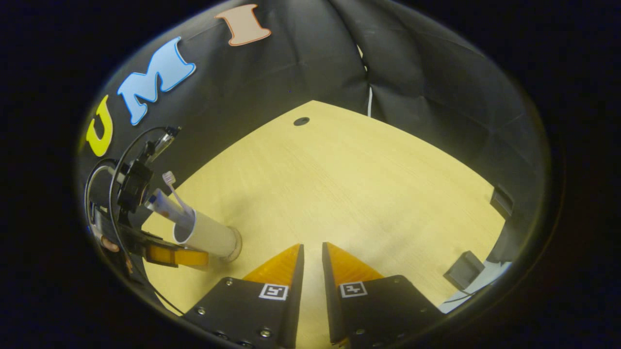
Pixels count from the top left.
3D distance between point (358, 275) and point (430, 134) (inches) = 26
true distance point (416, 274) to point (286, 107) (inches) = 27
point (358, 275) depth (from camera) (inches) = 3
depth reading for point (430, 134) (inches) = 19
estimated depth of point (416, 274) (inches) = 5
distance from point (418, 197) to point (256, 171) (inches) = 14
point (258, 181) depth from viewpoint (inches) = 14
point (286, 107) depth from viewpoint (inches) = 22
